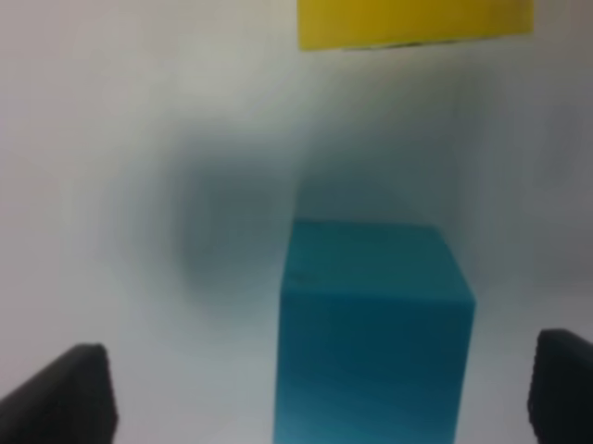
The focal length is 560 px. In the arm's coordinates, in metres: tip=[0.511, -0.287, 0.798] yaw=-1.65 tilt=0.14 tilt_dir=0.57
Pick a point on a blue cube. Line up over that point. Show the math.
Blue cube: pixel (371, 324)
Where the gripper would land: (310, 362)
Offset right in the picture: about 0.012 m
Offset up in the picture: about 0.011 m
Picture right, in the arm's axes = (cos(yaw), sin(yaw)) = (cos(-1.65), sin(-1.65)) = (-0.079, -0.997)
Picture up, in the arm's axes = (-sin(yaw), cos(yaw)) = (0.997, -0.079)
Move = offset right * picture right + offset up * picture up = 0.012 * (-0.079, -0.997) + 0.011 * (0.997, -0.079) = (0.010, -0.013) m
Target = tip + move = (0.511, -0.287) + (0.010, -0.013) = (0.521, -0.300) m
Length of the move = sqrt(0.010^2 + (-0.013)^2) = 0.016 m
Already lined up (within 0.02 m)? 0.016 < 0.02, so yes
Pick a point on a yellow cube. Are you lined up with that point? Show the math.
Yellow cube: pixel (415, 19)
Where the gripper would land: (310, 362)
Offset right in the picture: about 0.018 m
Offset up in the picture: about 0.070 m
Picture right, in the arm's axes = (cos(yaw), sin(yaw)) = (cos(-1.65), sin(-1.65)) = (-0.079, -0.997)
Picture up, in the arm's axes = (-sin(yaw), cos(yaw)) = (0.997, -0.079)
Move = offset right * picture right + offset up * picture up = 0.018 * (-0.079, -0.997) + 0.070 * (0.997, -0.079) = (0.068, -0.023) m
Target = tip + move = (0.511, -0.287) + (0.068, -0.023) = (0.579, -0.310) m
Length of the move = sqrt(0.068^2 + (-0.023)^2) = 0.072 m
Lined up (within 0.02 m)? 0.072 >= 0.02, so no
